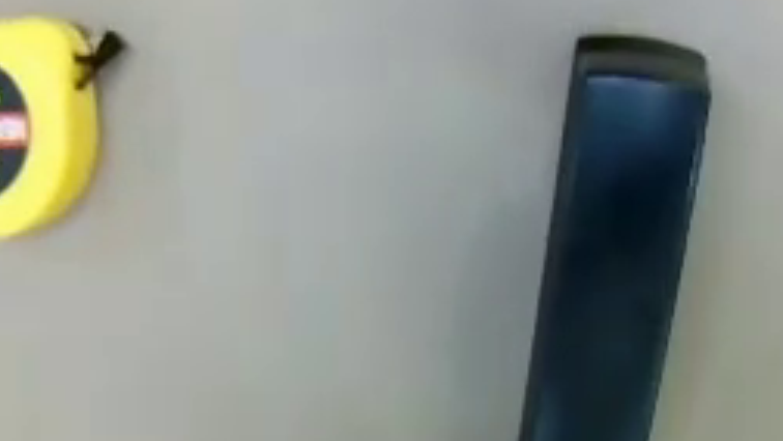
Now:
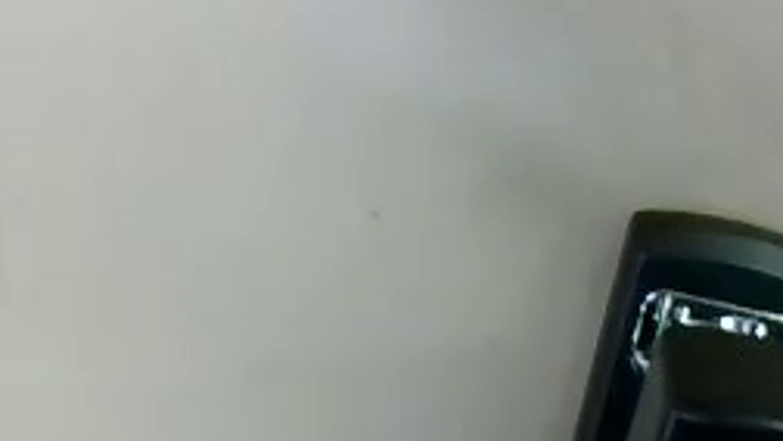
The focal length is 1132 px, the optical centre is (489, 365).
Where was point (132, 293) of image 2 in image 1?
[269, 121]
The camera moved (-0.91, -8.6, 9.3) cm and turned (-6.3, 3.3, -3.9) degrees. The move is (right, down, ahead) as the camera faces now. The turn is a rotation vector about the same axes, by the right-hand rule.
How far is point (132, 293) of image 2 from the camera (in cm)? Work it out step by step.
In image 1: (269, 121)
Lens distortion: too large to triangulate
Estimated depth ~ 17.9 cm
